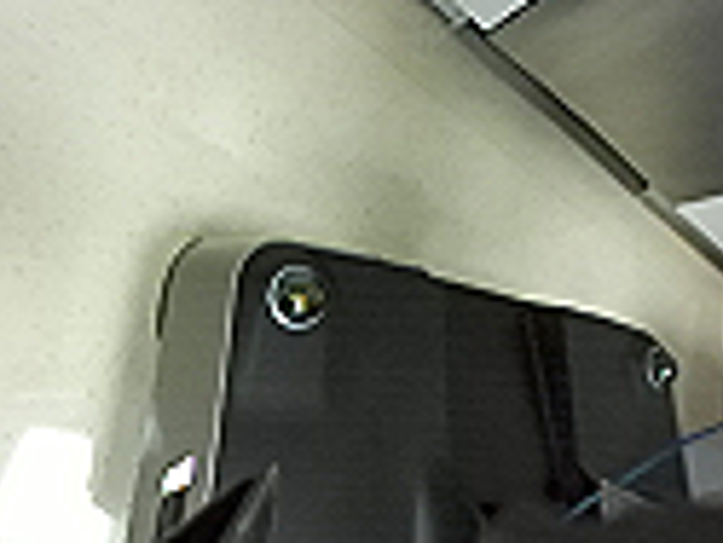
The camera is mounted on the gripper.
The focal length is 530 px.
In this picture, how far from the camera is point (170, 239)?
Roughly 0.705 m.

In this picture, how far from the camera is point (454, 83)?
Roughly 1.042 m.

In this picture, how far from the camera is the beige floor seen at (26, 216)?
Roughly 0.630 m.

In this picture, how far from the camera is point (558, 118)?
Roughly 1.203 m.

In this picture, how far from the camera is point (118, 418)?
Roughly 0.644 m.

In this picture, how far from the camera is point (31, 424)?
Roughly 0.602 m.

